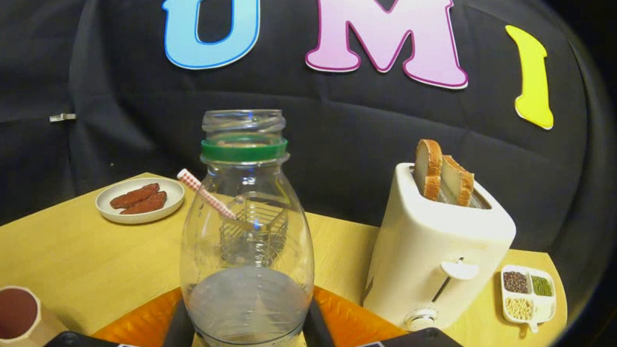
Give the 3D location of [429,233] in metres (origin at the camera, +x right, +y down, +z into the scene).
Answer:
(0.102, 0.053, 0.188)

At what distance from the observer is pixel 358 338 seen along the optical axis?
0.265ft

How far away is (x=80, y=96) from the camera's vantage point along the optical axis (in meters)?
0.670

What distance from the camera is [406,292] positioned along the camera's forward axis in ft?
0.684

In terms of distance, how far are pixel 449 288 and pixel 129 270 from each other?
41.4 cm

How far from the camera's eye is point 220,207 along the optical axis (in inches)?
3.33

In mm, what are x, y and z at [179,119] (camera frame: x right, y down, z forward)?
(-350, -178, 630)

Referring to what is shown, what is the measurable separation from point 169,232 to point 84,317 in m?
0.250

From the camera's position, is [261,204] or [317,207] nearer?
[261,204]

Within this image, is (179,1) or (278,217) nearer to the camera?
(278,217)

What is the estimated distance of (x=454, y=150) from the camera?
1.579 ft

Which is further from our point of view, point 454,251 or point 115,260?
point 115,260

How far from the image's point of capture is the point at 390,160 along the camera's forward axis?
1.716 feet

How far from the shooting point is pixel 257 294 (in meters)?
0.085

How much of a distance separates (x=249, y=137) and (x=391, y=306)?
0.241 metres

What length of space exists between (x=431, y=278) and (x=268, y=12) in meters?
0.640

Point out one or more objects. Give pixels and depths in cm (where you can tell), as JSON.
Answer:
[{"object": "clear plastic bottle", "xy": [247, 231]}, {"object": "orange mat", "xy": [360, 323], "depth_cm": 9.3}, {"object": "white toaster", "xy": [434, 246], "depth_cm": 18.7}, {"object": "wooden table", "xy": [72, 262], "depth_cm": 26.2}]

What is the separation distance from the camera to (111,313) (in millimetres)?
193
